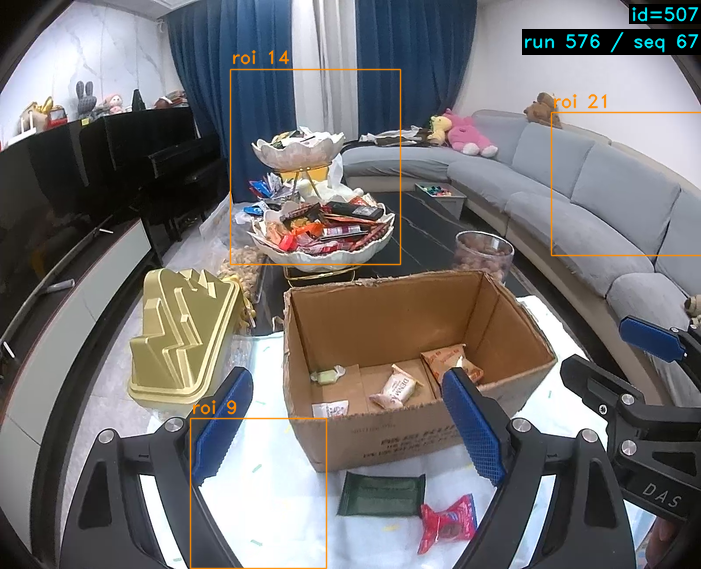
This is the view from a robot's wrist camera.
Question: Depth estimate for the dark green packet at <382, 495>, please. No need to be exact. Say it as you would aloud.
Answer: Twenty-three centimetres

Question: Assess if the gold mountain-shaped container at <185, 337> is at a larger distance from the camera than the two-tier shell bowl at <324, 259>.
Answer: No

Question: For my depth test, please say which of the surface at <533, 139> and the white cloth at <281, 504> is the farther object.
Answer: The surface at <533, 139>

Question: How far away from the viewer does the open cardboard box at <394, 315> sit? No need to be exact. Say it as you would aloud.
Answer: Thirty-one centimetres

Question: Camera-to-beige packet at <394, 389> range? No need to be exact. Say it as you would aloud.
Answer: Thirty-one centimetres

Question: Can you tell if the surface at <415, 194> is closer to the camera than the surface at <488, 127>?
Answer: Yes

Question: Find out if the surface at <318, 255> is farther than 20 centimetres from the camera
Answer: Yes

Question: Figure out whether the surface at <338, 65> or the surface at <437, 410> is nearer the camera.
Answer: The surface at <437, 410>

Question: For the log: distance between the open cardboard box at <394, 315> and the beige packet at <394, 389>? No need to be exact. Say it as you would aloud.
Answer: Nine centimetres

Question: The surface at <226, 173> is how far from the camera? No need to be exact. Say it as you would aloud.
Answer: Two hundred twelve centimetres

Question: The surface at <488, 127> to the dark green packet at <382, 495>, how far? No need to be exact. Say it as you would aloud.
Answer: Two hundred sixty-eight centimetres

